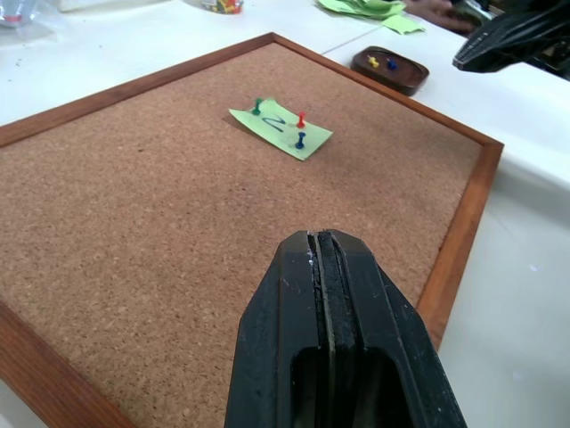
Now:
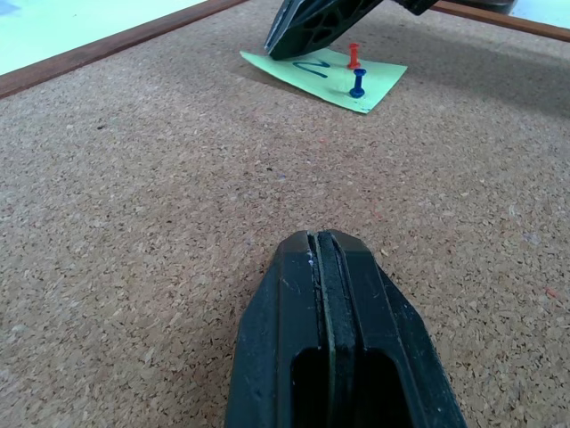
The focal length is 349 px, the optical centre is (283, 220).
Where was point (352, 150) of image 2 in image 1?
[291, 182]
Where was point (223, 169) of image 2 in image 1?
[217, 186]
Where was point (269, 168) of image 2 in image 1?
[243, 189]
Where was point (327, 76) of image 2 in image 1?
[283, 131]
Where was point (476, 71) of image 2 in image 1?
[376, 138]
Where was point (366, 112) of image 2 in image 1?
[303, 159]
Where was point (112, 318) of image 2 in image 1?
[163, 257]
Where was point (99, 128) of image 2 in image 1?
[139, 151]
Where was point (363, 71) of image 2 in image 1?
[304, 134]
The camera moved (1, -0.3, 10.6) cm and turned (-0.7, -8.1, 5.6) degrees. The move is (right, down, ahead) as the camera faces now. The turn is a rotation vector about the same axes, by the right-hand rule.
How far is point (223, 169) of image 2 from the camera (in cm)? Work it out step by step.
Same point in image 1: (217, 186)
Lens distortion: small
Corrected for the turn = (217, 186) rotated by (0.7, 8.1, -5.6) degrees = (264, 186)
Shift in x = 264 - 223 = 41 px
Pixels from centre = 264 - 283 = -19 px
Depth = (focal length × move right - pixels from centre × move ahead) / shift = (349 × 1 - (-19) × 10.6) / 41 = (349 - (-201.4)) / 41 = 550.4 / 41 = 13.4 cm
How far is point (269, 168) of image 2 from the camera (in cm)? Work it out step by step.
Same point in image 1: (243, 189)
Lens distortion: small
Corrected for the turn = (243, 189) rotated by (0.7, 8.1, -5.6) degrees = (289, 187)
Shift in x = 289 - 269 = 20 px
Pixels from centre = 289 - 283 = 6 px
Depth = (focal length × move right - pixels from centre × move ahead) / shift = (349 × 1 - 6 × 10.6) / 20 = (349 - 63.6) / 20 = 285.4 / 20 = 14.3 cm
